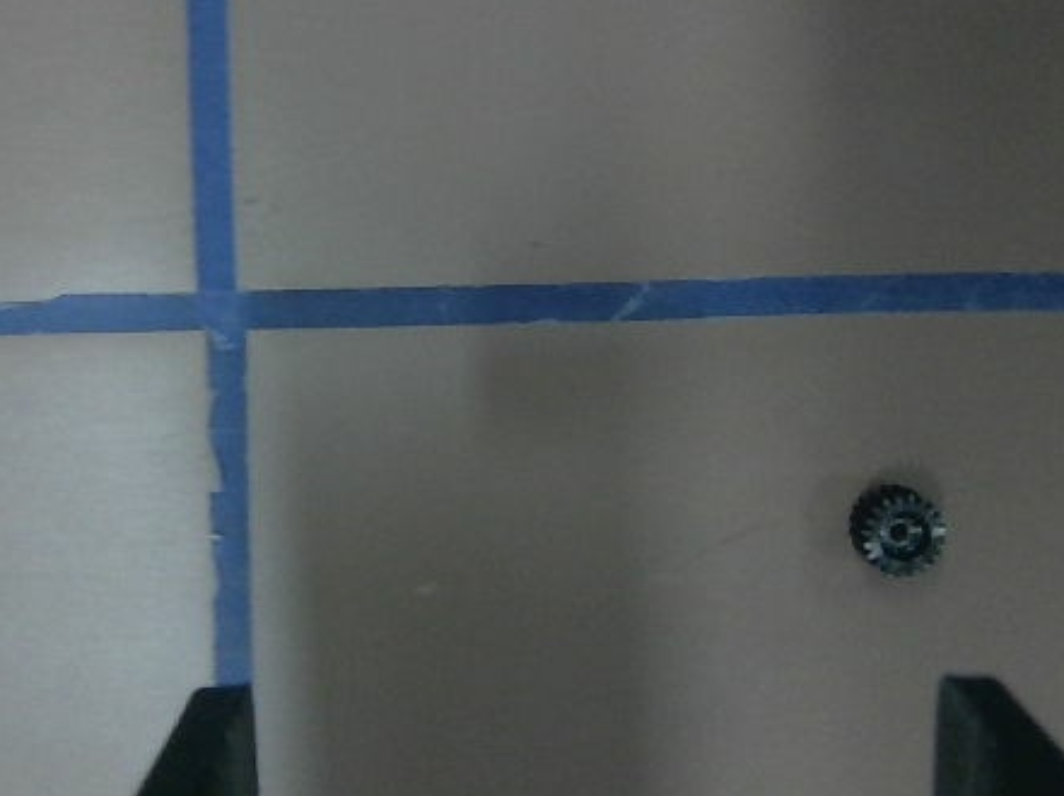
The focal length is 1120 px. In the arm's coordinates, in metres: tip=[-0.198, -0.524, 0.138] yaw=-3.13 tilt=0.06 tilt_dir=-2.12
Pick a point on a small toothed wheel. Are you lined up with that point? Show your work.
Small toothed wheel: at (893, 527)
Going straight down, the gripper lands at: (538, 493)
Offset right in the picture ≈ 0.092 m
Offset up in the picture ≈ -0.011 m
Picture right, in the arm's axes = (cos(yaw), sin(yaw)) = (cos(-3.13), sin(-3.13)) = (-1.000, -0.012)
Picture up, in the arm's axes = (-sin(yaw), cos(yaw)) = (0.012, -1.000)
Move = offset right · picture right + offset up · picture up = 0.092 · (-1.000, -0.012) + (-0.011) · (0.012, -1.000) = (-0.092, 0.010) m
New position = tip + move = (-0.198, -0.524) + (-0.092, 0.010) = (-0.290, -0.514) m
Distance to move = √((-0.092)² + 0.010²) = 0.093 m
Lined up (within 0.02 m)? 0.093 ≥ 0.02, so no
